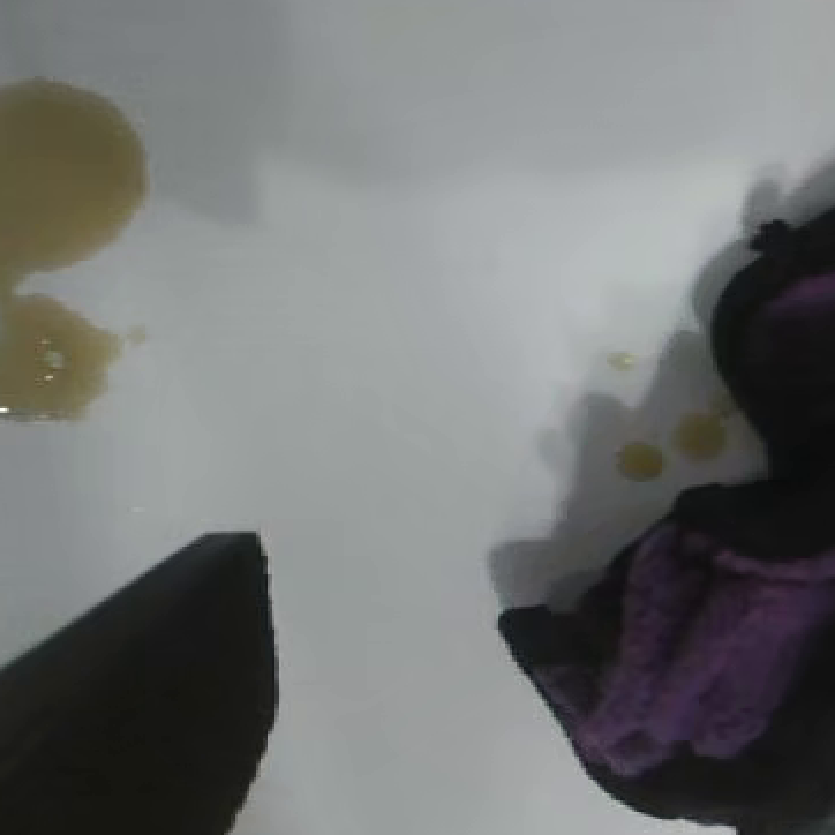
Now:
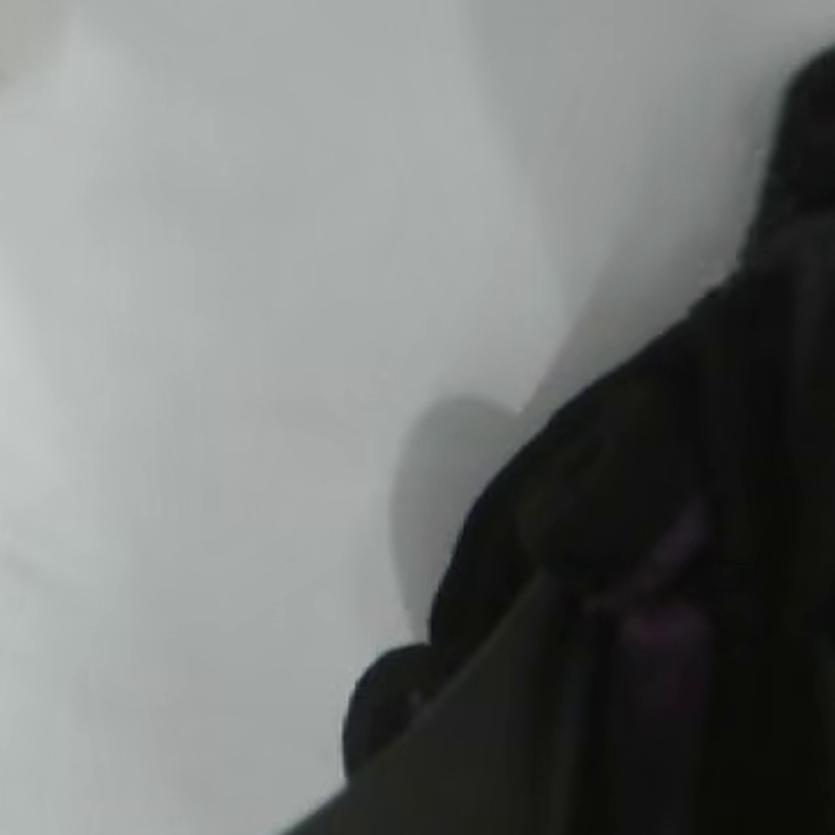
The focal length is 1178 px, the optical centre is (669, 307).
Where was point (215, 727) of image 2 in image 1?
out of view
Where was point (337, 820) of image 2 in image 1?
on the gripper
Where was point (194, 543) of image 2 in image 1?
out of view
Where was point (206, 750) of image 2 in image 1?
out of view
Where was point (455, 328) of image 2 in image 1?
out of view
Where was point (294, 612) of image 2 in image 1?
out of view
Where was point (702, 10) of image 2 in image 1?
out of view
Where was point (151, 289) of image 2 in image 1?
out of view
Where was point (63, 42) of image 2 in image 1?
out of view
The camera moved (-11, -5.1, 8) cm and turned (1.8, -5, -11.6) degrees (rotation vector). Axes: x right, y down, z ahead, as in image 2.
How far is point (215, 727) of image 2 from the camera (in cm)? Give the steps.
In image 1: out of view, so can't triangulate
Depth by eye ≈ 16.5 cm
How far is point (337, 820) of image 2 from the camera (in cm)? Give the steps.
In image 1: it moves with the camera, so can't triangulate
Depth by eye ≈ 7.1 cm
